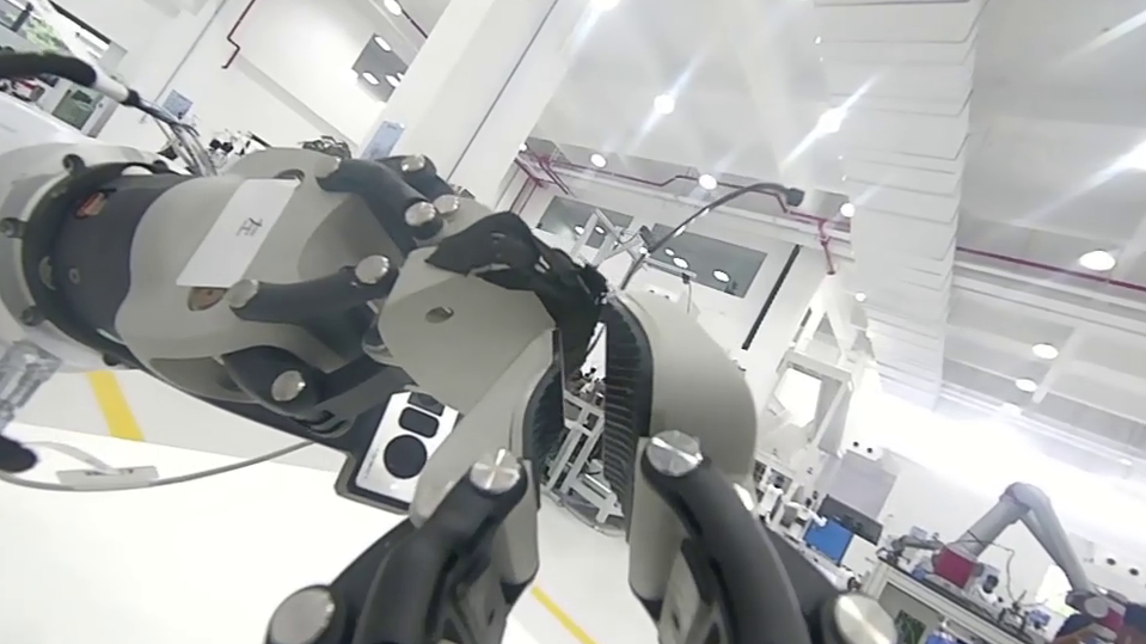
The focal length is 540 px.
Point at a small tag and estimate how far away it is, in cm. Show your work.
Position in the image: (224, 257)
Opposite edges: (204, 287), (274, 181)
Apparent span = sqrt((274 - 204)^2 + (287 - 181)^2) = 127 px
Physical span ≈ 3.6 cm
Distance from the camera = focal length * physical span / apparent span = 540 * 3.6 / 127 = 15.3 cm
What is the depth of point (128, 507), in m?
0.49
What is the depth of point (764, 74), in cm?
538.5
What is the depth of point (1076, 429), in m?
6.25
